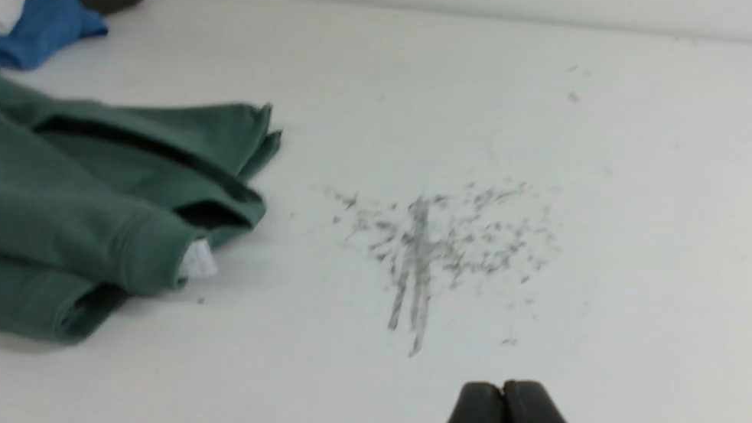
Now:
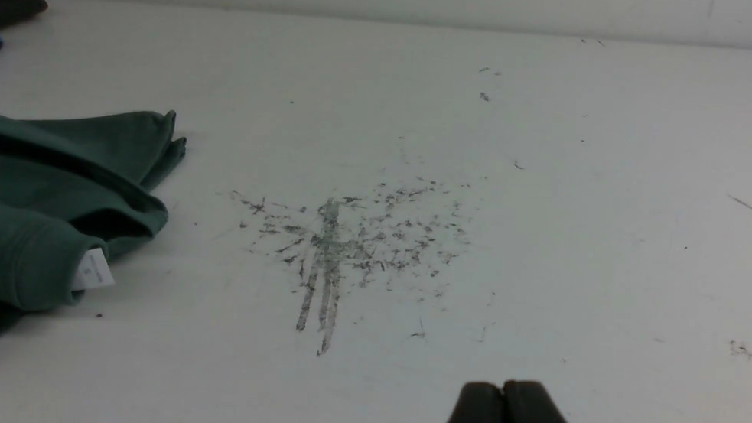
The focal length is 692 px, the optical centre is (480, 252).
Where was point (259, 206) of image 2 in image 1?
[352, 201]
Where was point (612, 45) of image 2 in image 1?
[705, 47]
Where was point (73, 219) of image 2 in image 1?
[177, 208]
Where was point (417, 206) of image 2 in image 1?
[506, 209]
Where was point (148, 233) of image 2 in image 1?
[247, 224]
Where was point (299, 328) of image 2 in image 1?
[391, 326]
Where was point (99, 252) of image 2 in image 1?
[203, 242]
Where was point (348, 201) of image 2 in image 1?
[438, 200]
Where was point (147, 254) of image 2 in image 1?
[246, 244]
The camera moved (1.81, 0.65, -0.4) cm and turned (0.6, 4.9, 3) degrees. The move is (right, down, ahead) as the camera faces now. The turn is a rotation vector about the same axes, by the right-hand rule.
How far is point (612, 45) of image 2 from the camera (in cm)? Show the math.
In image 1: (705, 47)
Lens distortion: small
Corrected for the turn = (705, 47) rotated by (-0.6, -4.9, -3) degrees = (630, 50)
Disparity in x = 630 - 612 = 18 px
Pixels from centre = 630 - 480 = 150 px
Depth = (focal length * move right - pixels from centre * move ahead) / disparity = (692 * 1.81 - 150 * (-0.4)) / 18 = (1252.52 - (-60)) / 18 = 1312.52 / 18 = 72.9 cm
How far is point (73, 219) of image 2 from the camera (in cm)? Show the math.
In image 1: (177, 208)
Lens distortion: small
Corrected for the turn = (177, 208) rotated by (-0.6, -4.9, -3) degrees = (102, 232)
Disparity in x = 102 - 73 = 29 px
Pixels from centre = 102 - 480 = -378 px
Depth = (focal length * move right - pixels from centre * move ahead) / disparity = (692 * 1.81 - (-378) * (-0.4)) / 29 = (1252.52 - 151.2) / 29 = 1101.32 / 29 = 38.0 cm
